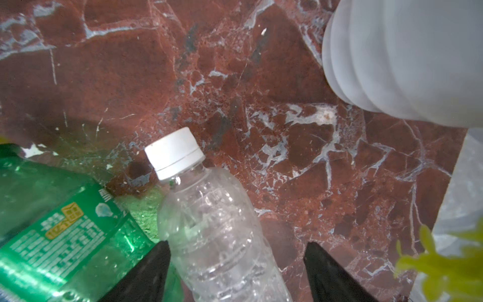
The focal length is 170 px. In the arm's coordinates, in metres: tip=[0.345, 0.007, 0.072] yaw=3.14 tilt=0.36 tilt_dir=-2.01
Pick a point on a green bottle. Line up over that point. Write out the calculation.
Green bottle: at (74, 242)
Where the gripper would land: (222, 201)
Error right in the image ≈ -0.084 m
Error up in the image ≈ 0.006 m, after correcting for the viewing angle (in raw pixels, the point is below the landing spot)
Image right, in the arm's axes = (cos(yaw), sin(yaw)) = (cos(3.14), sin(3.14)) = (-1.000, 0.002)
Image up, in the arm's axes = (-sin(yaw), cos(yaw)) = (-0.002, -1.000)
Move = error right · image right + error up · image up = -0.084 · (-1.000, 0.002) + 0.006 · (-0.002, -1.000) = (0.084, -0.006) m
New position = tip + move = (0.345, 0.007) + (0.084, -0.006) = (0.429, 0.001) m
Distance to move = √(0.084² + (-0.006)²) = 0.084 m
Already lined up (within 0.02 m)? 0.084 ≥ 0.02, so no
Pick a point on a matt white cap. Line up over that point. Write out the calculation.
Matt white cap: at (173, 153)
Where the gripper would land: (222, 201)
Error right in the image ≈ -0.032 m
Error up in the image ≈ 0.048 m
Image right, in the arm's axes = (cos(yaw), sin(yaw)) = (cos(3.14), sin(3.14)) = (-1.000, 0.002)
Image up, in the arm's axes = (-sin(yaw), cos(yaw)) = (-0.002, -1.000)
Move = error right · image right + error up · image up = -0.032 · (-1.000, 0.002) + 0.048 · (-0.002, -1.000) = (0.032, -0.048) m
New position = tip + move = (0.345, 0.007) + (0.032, -0.048) = (0.377, -0.041) m
Distance to move = √(0.032² + (-0.048)²) = 0.058 m
Already lined up (within 0.02 m)? 0.058 ≥ 0.02, so no
